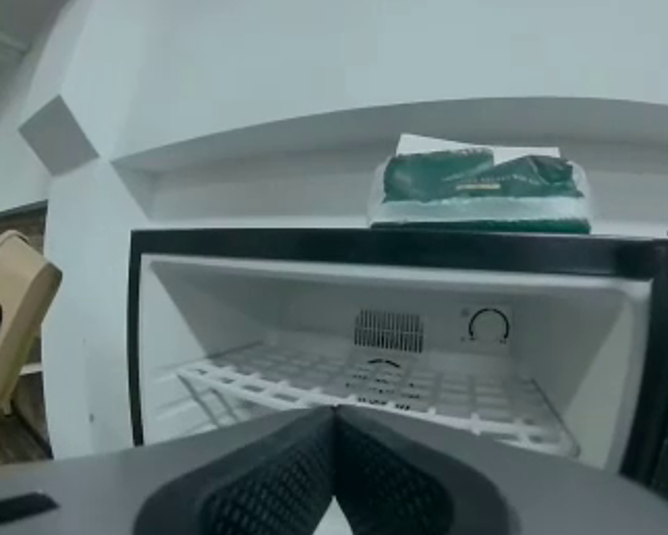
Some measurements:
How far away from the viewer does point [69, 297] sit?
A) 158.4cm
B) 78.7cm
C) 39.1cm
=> B) 78.7cm
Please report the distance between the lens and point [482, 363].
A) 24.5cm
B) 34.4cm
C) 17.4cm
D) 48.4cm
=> B) 34.4cm
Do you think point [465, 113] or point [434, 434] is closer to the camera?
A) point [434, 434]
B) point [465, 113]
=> A) point [434, 434]
